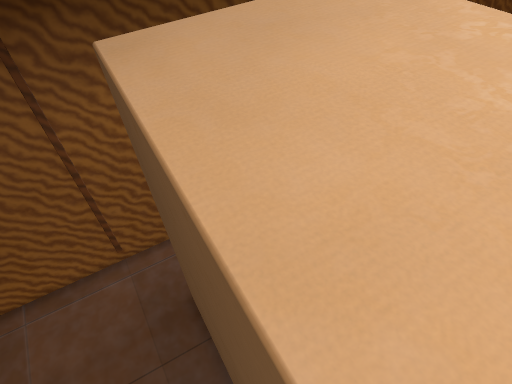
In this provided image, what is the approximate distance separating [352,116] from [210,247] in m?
0.21

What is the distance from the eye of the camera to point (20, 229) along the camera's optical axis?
1.02 m

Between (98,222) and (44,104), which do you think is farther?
(98,222)

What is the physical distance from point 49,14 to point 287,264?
79.4 cm

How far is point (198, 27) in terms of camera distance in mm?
582

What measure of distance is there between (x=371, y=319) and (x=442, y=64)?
1.197 feet

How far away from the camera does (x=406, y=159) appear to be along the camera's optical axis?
325 millimetres

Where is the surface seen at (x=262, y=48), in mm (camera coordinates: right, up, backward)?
(9, 208, -510)

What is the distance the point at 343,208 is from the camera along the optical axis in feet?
0.95

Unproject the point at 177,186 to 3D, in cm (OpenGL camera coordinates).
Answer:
(-7.1, 0.5, -32.1)

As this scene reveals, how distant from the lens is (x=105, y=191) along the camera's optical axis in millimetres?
1079

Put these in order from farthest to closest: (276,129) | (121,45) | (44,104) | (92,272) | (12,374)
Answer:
(92,272)
(12,374)
(44,104)
(121,45)
(276,129)

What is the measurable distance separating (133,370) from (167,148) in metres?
0.91

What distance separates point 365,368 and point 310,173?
16.7cm

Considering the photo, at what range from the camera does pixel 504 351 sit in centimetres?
20.5

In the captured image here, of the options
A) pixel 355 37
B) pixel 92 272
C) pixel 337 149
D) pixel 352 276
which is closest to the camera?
pixel 352 276

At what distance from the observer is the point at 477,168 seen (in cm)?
31.1

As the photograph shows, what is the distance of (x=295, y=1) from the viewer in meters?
0.64

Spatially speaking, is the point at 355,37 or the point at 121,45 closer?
the point at 355,37

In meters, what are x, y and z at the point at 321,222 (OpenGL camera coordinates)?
(0.052, -0.024, -0.280)

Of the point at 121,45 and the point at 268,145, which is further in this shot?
the point at 121,45

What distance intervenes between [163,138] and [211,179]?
88 millimetres

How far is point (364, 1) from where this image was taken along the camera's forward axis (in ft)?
2.02
